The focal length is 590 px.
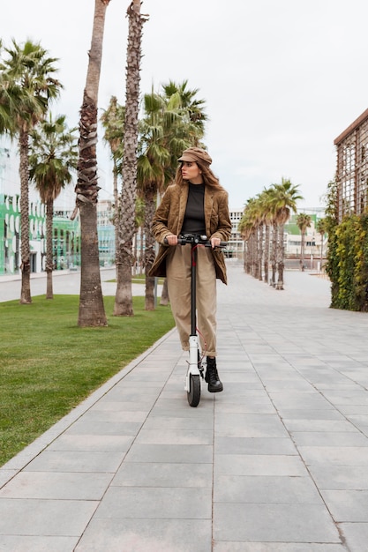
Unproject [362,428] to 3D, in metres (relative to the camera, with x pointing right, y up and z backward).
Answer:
(1.28, -1.09, -4.24)

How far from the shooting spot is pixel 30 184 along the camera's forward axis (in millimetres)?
28797

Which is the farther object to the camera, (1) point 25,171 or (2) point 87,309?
(1) point 25,171

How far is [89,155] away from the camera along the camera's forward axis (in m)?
12.5

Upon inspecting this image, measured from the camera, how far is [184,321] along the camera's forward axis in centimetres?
507

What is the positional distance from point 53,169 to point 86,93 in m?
14.9

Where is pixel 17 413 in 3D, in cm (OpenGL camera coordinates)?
(-130, -107, -461)

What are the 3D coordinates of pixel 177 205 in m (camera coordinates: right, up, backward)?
(-0.05, 0.60, -5.09)

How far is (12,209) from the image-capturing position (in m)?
64.8

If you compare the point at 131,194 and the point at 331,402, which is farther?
the point at 131,194

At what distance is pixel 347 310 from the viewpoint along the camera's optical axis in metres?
22.4

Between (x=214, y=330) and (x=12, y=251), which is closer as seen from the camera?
(x=214, y=330)

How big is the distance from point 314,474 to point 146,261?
63.8 feet

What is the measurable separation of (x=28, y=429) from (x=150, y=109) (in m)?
18.9

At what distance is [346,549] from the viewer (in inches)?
91.9

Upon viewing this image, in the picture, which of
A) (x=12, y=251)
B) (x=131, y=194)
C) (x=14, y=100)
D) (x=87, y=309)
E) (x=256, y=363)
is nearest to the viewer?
(x=256, y=363)

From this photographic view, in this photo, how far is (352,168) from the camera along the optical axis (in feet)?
75.9

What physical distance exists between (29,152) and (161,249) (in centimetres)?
2427

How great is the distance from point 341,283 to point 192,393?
19.5m

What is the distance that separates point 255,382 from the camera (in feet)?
20.0

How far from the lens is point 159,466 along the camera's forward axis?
336 cm

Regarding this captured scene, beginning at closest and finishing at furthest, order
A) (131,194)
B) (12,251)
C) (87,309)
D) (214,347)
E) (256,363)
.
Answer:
1. (214,347)
2. (256,363)
3. (87,309)
4. (131,194)
5. (12,251)

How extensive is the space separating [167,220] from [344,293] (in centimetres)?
1912
